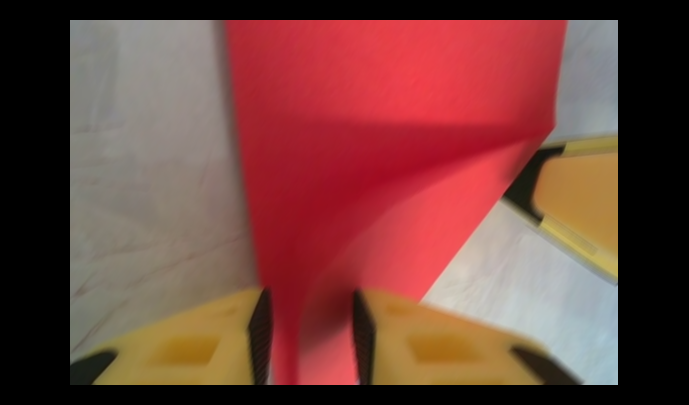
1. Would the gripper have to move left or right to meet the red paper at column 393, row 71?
right
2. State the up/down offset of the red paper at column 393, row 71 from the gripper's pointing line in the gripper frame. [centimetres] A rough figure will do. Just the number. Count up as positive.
+5
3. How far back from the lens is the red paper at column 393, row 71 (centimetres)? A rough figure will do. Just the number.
11
